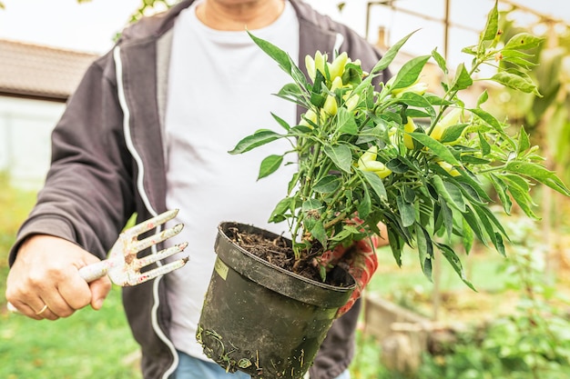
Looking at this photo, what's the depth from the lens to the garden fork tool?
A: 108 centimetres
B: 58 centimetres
A: 108 centimetres
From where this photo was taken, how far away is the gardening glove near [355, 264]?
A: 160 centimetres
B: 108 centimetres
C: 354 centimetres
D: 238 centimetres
B: 108 centimetres
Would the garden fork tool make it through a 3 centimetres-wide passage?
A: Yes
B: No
B: No
